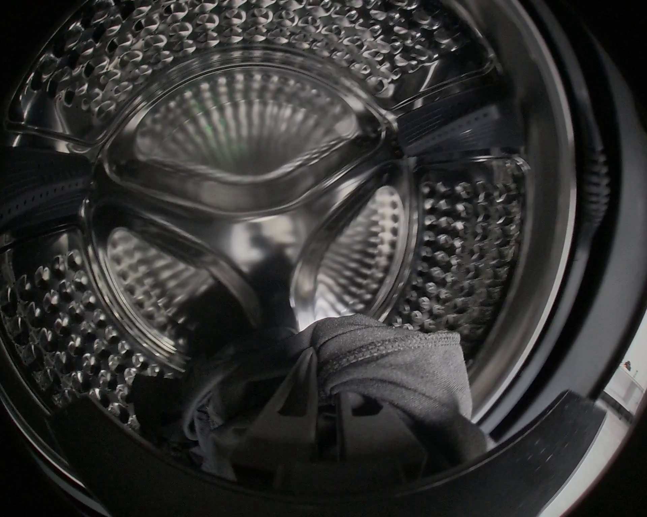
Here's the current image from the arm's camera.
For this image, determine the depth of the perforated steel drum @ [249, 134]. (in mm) It's roughly 166 mm from the lens.
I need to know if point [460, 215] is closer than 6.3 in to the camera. No
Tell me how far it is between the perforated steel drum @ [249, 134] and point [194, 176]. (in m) Just about 0.08 m.
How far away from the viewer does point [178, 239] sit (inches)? Point [178, 239] sits about 6 in away.
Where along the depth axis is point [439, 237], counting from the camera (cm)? 25 cm from the camera.
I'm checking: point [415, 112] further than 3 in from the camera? Yes
